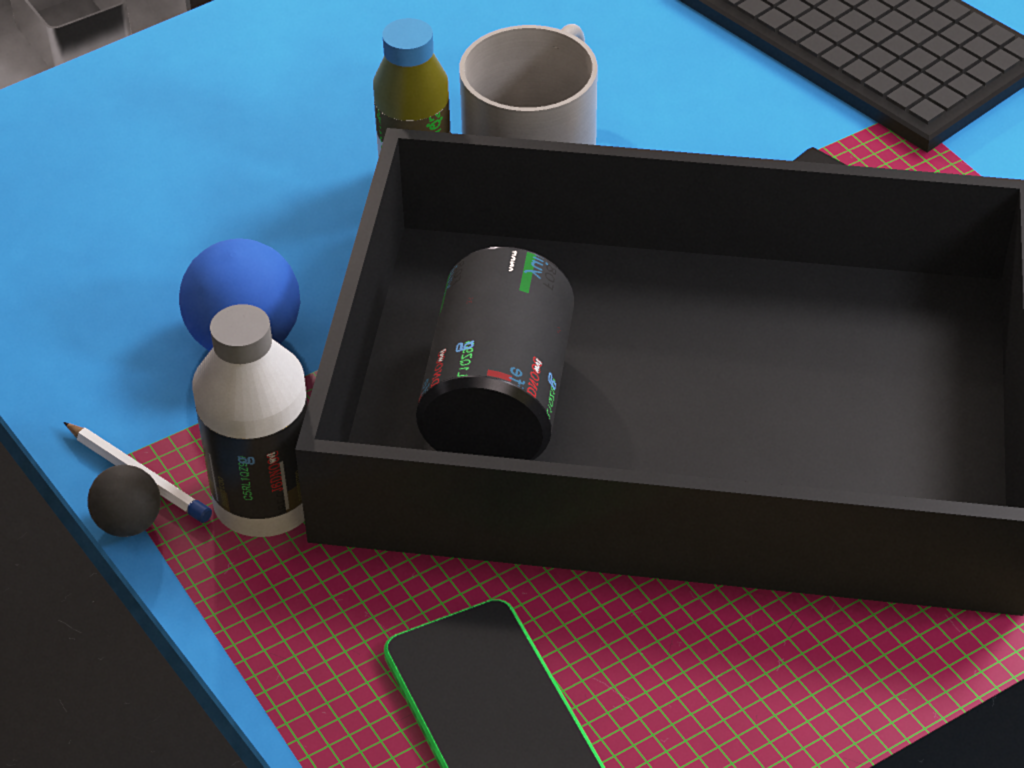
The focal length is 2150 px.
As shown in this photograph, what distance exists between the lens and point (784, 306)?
127.5cm

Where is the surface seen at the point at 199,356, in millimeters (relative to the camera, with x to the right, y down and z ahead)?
(-183, -16, 1258)

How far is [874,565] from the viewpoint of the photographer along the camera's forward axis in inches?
43.54

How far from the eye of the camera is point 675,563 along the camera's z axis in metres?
1.128

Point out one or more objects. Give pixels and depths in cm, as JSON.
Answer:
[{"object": "pencil", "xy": [124, 459], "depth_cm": 119.1}]

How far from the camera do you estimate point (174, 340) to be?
1.268 metres

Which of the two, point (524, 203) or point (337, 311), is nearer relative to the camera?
point (337, 311)

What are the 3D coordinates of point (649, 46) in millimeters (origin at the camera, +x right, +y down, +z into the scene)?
(93, -228, 1456)

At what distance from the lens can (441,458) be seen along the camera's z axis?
43.28 inches

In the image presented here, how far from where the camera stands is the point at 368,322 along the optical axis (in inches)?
48.60

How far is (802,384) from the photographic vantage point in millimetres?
1231

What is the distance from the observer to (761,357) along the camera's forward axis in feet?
4.089

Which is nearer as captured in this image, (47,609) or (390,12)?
(390,12)

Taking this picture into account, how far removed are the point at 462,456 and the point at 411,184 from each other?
258mm

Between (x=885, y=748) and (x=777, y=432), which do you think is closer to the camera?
(x=885, y=748)

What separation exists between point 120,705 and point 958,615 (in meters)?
0.971

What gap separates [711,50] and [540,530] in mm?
461

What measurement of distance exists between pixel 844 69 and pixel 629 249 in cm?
21.4
